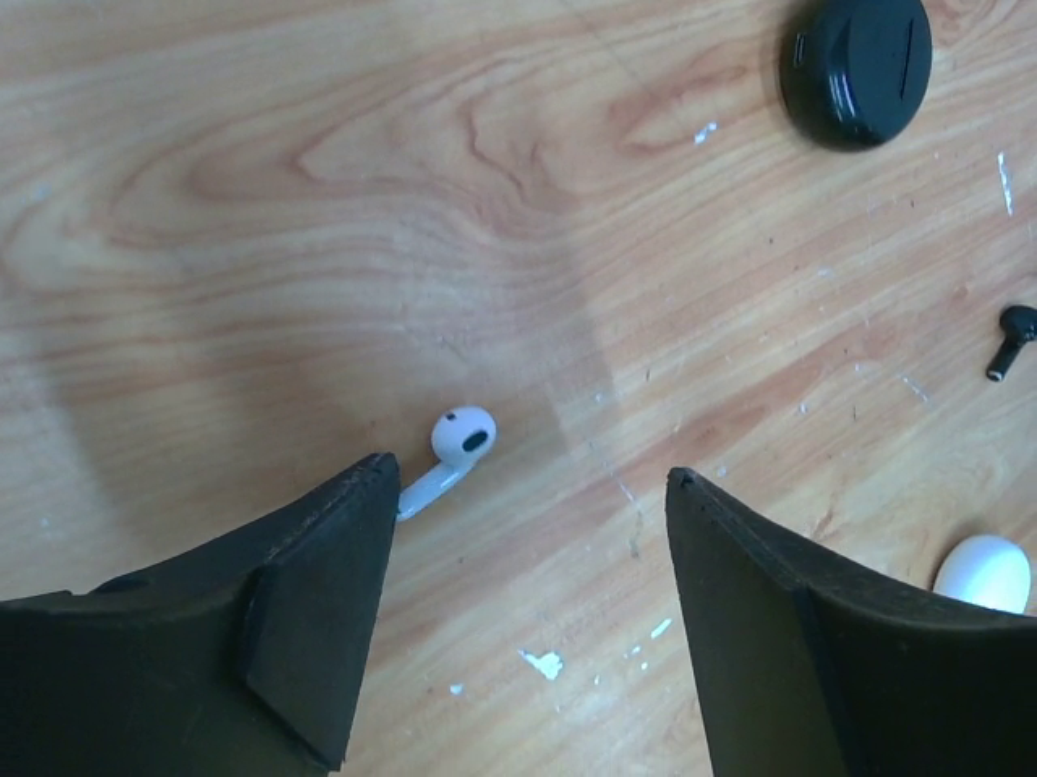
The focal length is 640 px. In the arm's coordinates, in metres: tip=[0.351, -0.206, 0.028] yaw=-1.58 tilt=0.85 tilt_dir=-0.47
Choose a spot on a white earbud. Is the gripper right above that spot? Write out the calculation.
White earbud: pixel (465, 429)
Where the gripper would land: (495, 455)
Offset right in the image ≈ -0.013 m
Offset up in the image ≈ 0.011 m
Image right, in the arm's axes = (cos(yaw), sin(yaw)) = (cos(-1.58), sin(-1.58)) = (-0.009, -1.000)
Image up, in the arm's axes = (-sin(yaw), cos(yaw)) = (1.000, -0.009)
Move = offset right × image right + offset up × image up = -0.013 × (-0.009, -1.000) + 0.011 × (1.000, -0.009) = (0.011, 0.013) m
New position = tip + move = (0.351, -0.206) + (0.011, 0.013) = (0.362, -0.193) m
Distance to move = √(0.011² + 0.013²) = 0.017 m
Lined up (within 0.02 m)? 0.017 < 0.02, so yes
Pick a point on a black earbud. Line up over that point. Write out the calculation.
Black earbud: pixel (1010, 348)
Where the gripper would land: (495, 455)
Offset right in the image ≈ 0.236 m
Offset up in the image ≈ 0.026 m
Image right, in the arm's axes = (cos(yaw), sin(yaw)) = (cos(-1.58), sin(-1.58)) = (-0.009, -1.000)
Image up, in the arm's axes = (-sin(yaw), cos(yaw)) = (1.000, -0.009)
Move = offset right × image right + offset up × image up = 0.236 × (-0.009, -1.000) + 0.026 × (1.000, -0.009) = (0.024, -0.236) m
New position = tip + move = (0.351, -0.206) + (0.024, -0.236) = (0.375, -0.442) m
Distance to move = √(0.024² + (-0.236)²) = 0.237 m
Lined up to begin with (within 0.02 m)? 0.237 ≥ 0.02, so no
